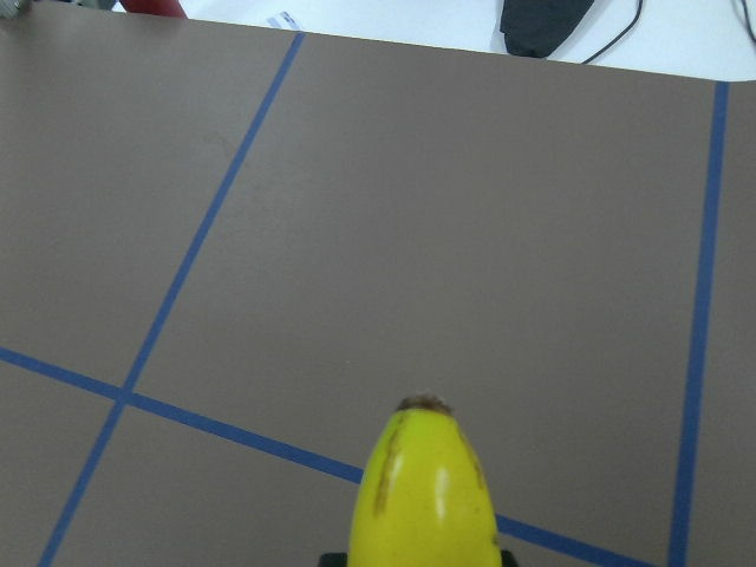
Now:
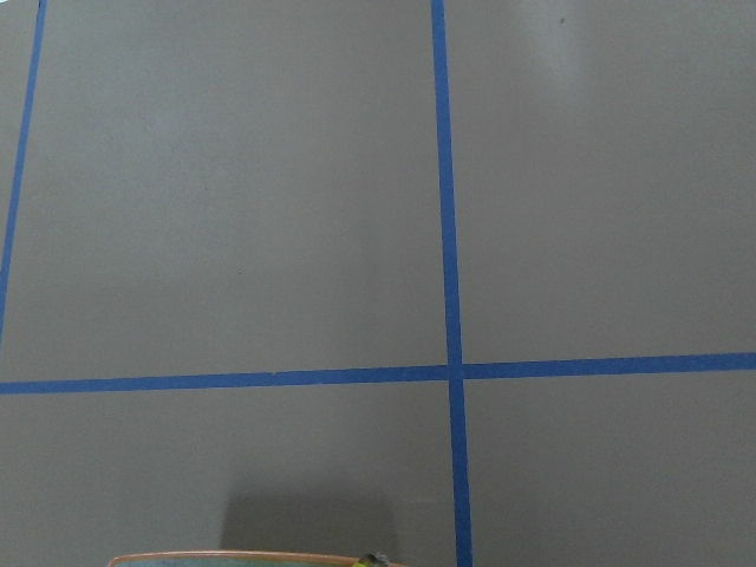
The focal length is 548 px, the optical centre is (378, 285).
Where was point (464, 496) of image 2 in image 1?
out of view
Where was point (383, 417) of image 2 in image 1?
out of view
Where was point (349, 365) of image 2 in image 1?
[543, 526]
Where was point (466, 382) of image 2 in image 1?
out of view
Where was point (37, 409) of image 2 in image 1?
[168, 438]
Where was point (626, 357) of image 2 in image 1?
out of view
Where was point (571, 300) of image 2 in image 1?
out of view
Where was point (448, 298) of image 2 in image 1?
[674, 494]
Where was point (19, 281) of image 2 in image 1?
[192, 296]
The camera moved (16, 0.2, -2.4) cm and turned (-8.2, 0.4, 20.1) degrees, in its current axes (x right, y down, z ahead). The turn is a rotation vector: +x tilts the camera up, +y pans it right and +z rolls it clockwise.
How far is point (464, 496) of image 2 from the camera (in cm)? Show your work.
In image 1: out of view, so can't triangulate
Depth by eye ~ 34.9 cm
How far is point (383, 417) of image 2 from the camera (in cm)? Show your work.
In image 1: out of view, so can't triangulate
Depth by eye ~ 37.3 cm
